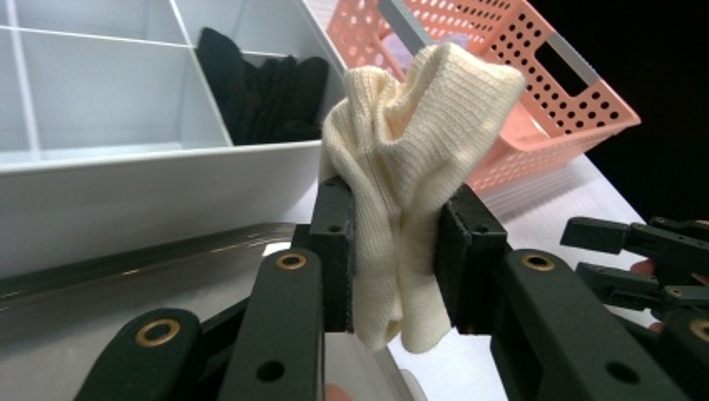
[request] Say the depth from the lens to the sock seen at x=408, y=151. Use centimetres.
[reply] 9
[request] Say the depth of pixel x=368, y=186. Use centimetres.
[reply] 9
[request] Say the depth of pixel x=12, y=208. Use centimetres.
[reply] 10
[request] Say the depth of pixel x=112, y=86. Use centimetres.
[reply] 17
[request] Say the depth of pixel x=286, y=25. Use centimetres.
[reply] 21
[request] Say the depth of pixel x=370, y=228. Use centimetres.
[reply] 9
